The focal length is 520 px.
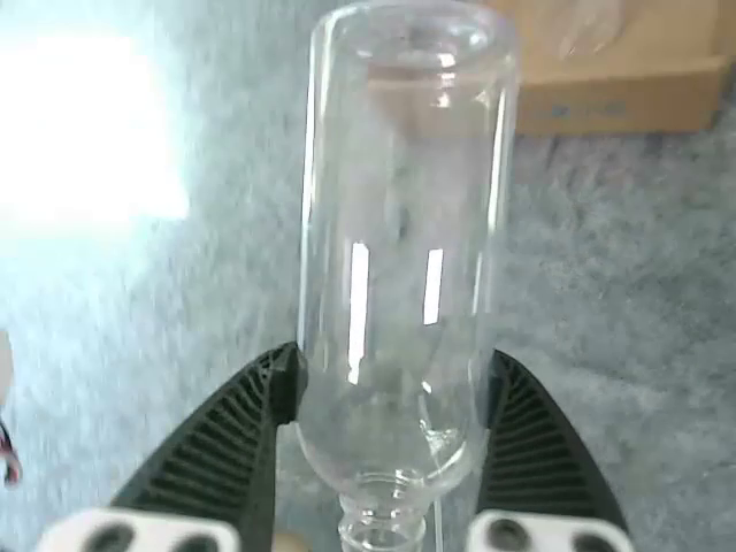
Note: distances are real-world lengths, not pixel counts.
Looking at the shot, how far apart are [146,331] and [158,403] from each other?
5.2 centimetres

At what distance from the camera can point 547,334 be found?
242 mm

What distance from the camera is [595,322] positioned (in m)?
0.235

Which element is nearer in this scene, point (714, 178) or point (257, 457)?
point (257, 457)

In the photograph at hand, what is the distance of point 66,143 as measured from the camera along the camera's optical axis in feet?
1.475

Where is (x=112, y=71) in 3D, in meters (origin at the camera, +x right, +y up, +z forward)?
(-0.223, 0.172, 0.436)

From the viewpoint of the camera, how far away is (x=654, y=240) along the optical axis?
0.754ft

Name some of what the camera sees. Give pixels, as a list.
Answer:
- uncapped clear bottle [403,230]

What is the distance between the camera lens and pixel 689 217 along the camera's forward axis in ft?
0.741

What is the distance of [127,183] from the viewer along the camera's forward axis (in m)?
0.407

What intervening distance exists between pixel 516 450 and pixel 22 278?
1.571 feet

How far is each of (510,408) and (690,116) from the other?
0.635 ft

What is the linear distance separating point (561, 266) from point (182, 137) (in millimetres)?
287

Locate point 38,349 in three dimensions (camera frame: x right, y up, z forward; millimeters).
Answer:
(-274, -58, 418)

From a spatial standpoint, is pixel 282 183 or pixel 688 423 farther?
pixel 282 183

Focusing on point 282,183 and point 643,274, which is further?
point 282,183

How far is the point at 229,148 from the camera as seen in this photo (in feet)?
1.166

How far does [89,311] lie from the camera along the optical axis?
0.400 metres
